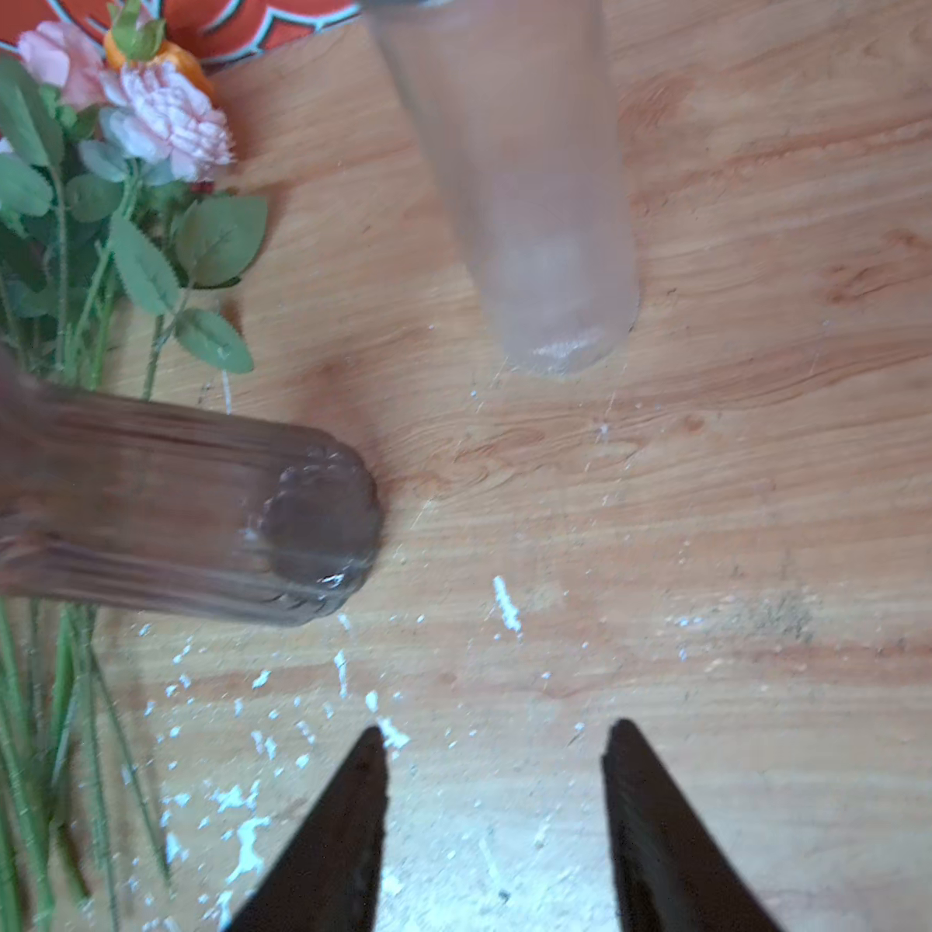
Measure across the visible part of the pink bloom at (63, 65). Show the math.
True span: about 4.1 cm
Opposite edges: (46, 83), (90, 39)
Apparent span = sqrt((90 - 46)^2 + (83 - 39)^2) = 62 px
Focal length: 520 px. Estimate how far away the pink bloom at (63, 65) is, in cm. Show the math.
Depth = focal length * true span / apparent span = 520 * 4.1 / 62 = 34.4 cm
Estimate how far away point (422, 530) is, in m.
0.303
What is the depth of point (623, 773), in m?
0.082
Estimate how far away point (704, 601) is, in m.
0.259
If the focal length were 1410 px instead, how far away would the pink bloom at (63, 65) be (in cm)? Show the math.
Depth = focal length * true span / apparent span = 1410 * 4.1 / 62 = 93.2 cm
